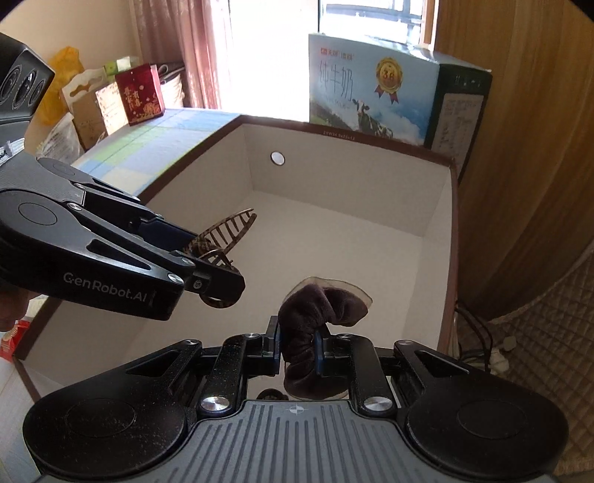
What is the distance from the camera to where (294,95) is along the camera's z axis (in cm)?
153.3

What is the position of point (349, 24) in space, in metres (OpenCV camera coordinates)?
(0.286, -1.247, 1.080)

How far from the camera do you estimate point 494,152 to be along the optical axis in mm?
404

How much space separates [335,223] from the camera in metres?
0.340

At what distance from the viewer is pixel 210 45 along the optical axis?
1193mm

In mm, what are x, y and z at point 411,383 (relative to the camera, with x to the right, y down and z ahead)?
(33, 36, 69)

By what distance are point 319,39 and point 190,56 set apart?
1.398 m

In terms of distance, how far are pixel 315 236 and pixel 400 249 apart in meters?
0.101

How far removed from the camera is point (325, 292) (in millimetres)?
129

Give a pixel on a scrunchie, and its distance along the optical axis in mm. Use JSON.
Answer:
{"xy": [316, 316], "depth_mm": 125}

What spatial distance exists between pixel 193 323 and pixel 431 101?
34.3cm

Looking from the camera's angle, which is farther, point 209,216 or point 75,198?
point 209,216

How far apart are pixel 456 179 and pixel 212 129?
1.701 feet

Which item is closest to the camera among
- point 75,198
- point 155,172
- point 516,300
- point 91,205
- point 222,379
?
point 222,379

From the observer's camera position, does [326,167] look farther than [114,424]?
Yes

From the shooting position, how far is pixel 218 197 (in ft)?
1.049

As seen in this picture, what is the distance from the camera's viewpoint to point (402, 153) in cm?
25.3

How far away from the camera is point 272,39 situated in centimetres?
127.8
